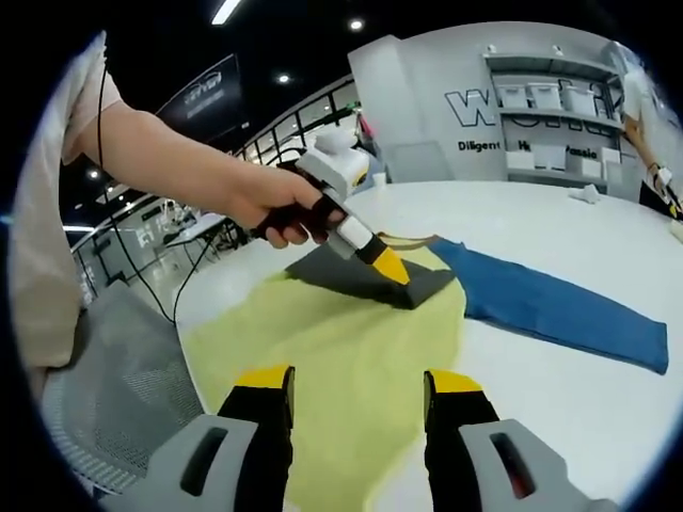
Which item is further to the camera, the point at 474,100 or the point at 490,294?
the point at 474,100

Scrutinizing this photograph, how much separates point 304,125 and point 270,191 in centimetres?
483.0

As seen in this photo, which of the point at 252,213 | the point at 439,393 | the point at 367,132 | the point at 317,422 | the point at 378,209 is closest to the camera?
the point at 439,393

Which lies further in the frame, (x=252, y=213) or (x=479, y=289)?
(x=479, y=289)

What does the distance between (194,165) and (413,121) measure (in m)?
2.72

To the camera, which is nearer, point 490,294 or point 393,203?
point 490,294

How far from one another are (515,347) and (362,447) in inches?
6.40

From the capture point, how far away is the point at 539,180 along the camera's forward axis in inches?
62.11

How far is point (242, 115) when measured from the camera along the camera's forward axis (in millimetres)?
598

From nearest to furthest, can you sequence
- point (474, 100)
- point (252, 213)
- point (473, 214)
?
1. point (252, 213)
2. point (473, 214)
3. point (474, 100)

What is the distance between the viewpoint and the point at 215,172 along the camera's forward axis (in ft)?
0.59

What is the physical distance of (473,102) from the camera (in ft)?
5.80

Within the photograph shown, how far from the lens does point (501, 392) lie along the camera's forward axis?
133 millimetres

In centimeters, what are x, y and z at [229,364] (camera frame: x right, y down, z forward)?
(-15.4, 12.0, 23.2)

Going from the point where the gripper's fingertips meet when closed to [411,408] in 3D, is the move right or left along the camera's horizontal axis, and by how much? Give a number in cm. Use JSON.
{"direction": "right", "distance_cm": 3.4}

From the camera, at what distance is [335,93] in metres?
3.18

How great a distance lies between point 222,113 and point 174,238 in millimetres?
569

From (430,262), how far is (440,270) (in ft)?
0.10

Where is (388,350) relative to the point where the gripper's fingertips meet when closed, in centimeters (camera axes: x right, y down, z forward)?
(2.3, 2.5, 8.1)

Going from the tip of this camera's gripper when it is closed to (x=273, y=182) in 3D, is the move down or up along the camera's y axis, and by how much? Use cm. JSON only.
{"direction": "up", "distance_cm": 14.1}

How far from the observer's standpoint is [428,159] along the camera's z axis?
1.29m

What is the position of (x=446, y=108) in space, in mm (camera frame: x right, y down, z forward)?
(1081, -1861, 1987)

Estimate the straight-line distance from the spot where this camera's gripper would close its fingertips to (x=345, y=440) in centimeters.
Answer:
7.7

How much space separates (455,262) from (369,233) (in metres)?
0.17

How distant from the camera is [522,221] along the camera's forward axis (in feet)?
1.32

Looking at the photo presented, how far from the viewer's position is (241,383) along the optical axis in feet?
0.26

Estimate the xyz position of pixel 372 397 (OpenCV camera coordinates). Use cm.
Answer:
(1.6, 10.8, 16.6)
